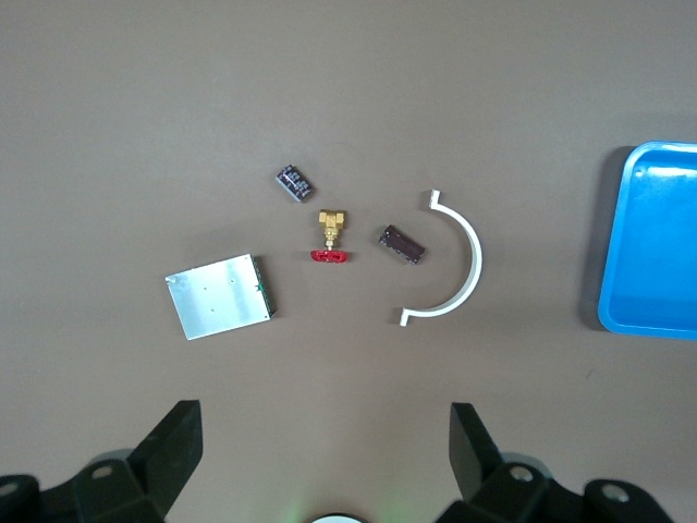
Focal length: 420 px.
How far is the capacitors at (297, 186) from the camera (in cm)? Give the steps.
Actual size ≈ 5.2 cm
Endpoints: (281, 170), (308, 197)
Size in pixels = √((308 − 281)² + (197 − 170)²) = 38 px
Depth = focal length × actual size ÷ size in pixels = 420 × 5.2 ÷ 38 = 57.5 cm
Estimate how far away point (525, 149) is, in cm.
58.4
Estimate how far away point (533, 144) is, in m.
0.582
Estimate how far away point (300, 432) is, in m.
0.672
